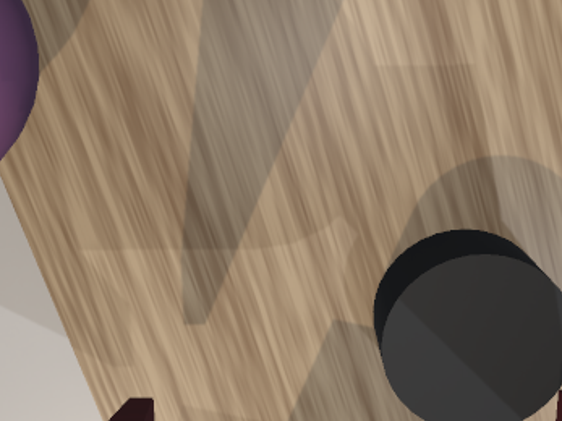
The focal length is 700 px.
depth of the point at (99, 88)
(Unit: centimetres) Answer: It's about 11.3 centimetres away.
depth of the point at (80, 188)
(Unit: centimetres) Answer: It's about 11.8 centimetres away.
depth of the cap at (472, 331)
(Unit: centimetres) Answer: It's about 11.0 centimetres away.
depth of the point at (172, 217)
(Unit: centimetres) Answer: It's about 11.9 centimetres away.
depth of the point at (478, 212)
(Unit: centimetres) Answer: It's about 11.8 centimetres away.
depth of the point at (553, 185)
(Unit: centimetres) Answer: It's about 11.6 centimetres away.
